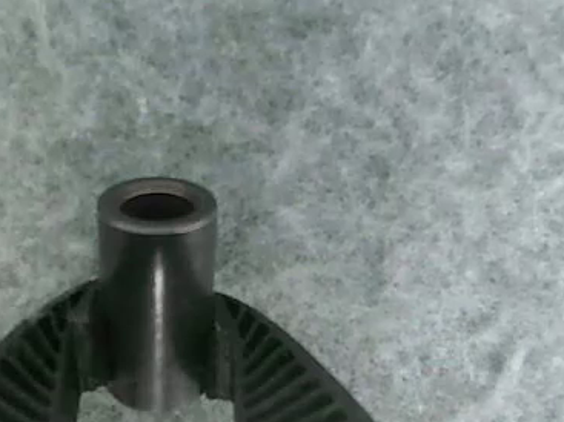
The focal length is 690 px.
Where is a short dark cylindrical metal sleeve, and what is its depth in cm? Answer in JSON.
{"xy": [154, 303], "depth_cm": 11.0}
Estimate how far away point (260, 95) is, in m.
0.13
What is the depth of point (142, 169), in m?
0.13
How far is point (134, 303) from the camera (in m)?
0.11
